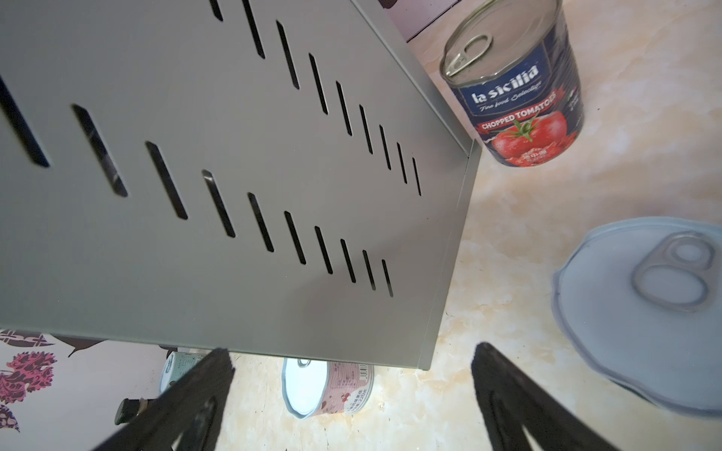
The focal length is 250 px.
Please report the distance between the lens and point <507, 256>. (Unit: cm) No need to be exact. 21
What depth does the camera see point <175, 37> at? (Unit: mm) 97
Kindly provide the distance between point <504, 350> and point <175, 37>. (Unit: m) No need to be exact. 0.26
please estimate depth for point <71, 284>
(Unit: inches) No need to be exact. 3
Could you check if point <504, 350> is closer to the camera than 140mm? no
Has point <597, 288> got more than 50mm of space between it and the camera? yes
